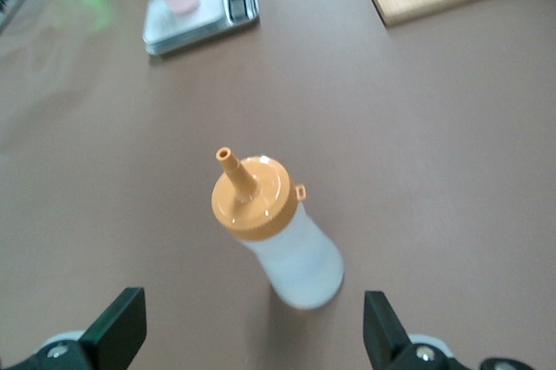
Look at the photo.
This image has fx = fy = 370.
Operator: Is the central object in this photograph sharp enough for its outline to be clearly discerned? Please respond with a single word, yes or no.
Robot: Yes
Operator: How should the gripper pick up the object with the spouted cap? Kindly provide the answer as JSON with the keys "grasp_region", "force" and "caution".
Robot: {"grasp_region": "sides of the translucent body, below the cap", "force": "gentle", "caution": "avoid squeezing hard, as any contents could be expelled through the spout"}
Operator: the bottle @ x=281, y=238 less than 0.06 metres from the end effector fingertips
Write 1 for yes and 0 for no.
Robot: 0
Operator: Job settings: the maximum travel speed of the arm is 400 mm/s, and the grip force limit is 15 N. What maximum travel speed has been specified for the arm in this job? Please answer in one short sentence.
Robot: The maximum travel speed specified for the arm is 400 mm/s.
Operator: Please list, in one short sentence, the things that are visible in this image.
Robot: The image shows a squeeze bottle on a brownish-grey surface, two dark gripper fingers, part of a metallic object with something pink on it, and the corner of a light wooden item.
